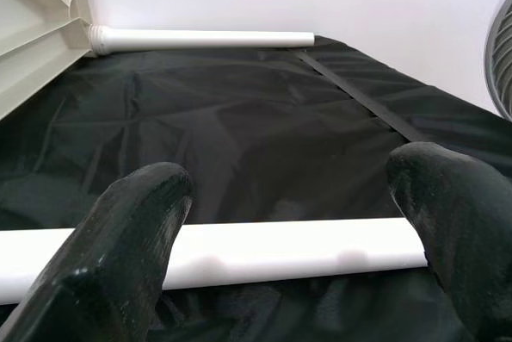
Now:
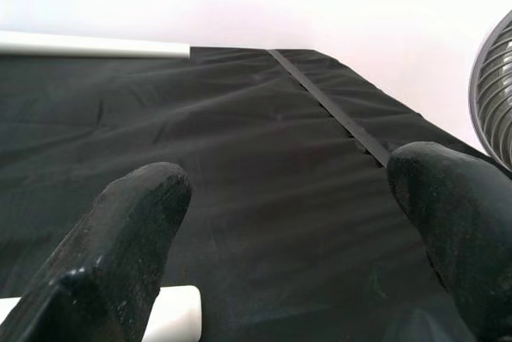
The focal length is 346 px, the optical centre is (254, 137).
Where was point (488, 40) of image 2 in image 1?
[502, 9]
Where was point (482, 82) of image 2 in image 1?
[497, 52]
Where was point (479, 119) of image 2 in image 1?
[496, 88]
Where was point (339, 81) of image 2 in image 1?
[352, 63]
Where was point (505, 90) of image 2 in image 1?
out of view
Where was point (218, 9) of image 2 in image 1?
[225, 2]
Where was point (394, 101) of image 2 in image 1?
[408, 78]
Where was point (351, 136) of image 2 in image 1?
[374, 115]
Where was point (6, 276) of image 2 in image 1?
hidden
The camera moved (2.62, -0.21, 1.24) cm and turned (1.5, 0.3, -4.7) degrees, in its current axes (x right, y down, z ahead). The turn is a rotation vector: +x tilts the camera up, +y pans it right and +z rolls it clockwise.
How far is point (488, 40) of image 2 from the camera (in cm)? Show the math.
In image 1: (502, 9)
Lens distortion: small
Without the rotation = (502, 9) rotated by (-1.5, -0.3, 4.7) degrees = (506, 40)
Parallax in x = 506 − 488 = 18 px
Pixels from centre = 506 − 254 = 252 px
Depth = (focal length × move right − pixels from centre × move ahead) ÷ parallax = (346 × 2.62 − 252 × 1.24) ÷ 18 = (906.52 − 312.48) ÷ 18 = 594.04 ÷ 18 = 33.0 cm
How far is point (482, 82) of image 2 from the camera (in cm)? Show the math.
In image 1: (497, 52)
Lens distortion: small
Without the rotation = (497, 52) rotated by (-1.5, -0.3, 4.7) degrees = (499, 82)
Parallax in x = 499 − 482 = 17 px
Pixels from centre = 499 − 254 = 245 px
Depth = (focal length × move right − pixels from centre × move ahead) ÷ parallax = (346 × 2.62 − 245 × 1.24) ÷ 17 = (906.52 − 303.8) ÷ 17 = 602.72 ÷ 17 = 35.5 cm
